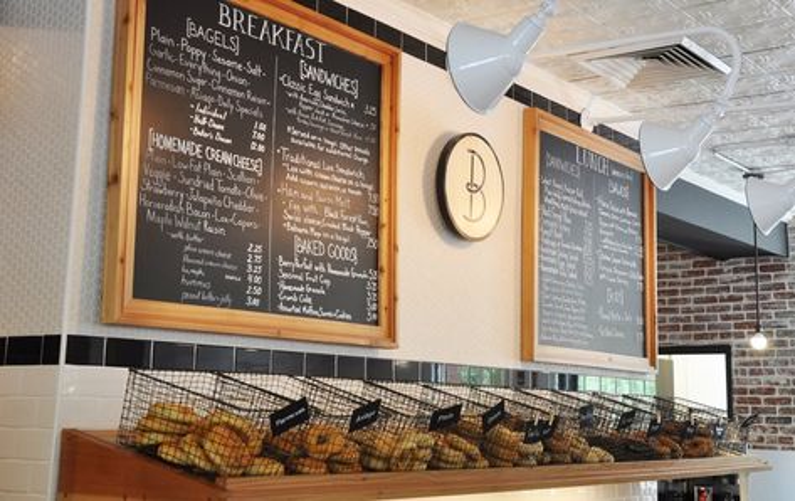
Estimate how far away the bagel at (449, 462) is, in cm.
285.0
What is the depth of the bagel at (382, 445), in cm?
266.6
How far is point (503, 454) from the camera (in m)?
3.102
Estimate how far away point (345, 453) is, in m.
2.572
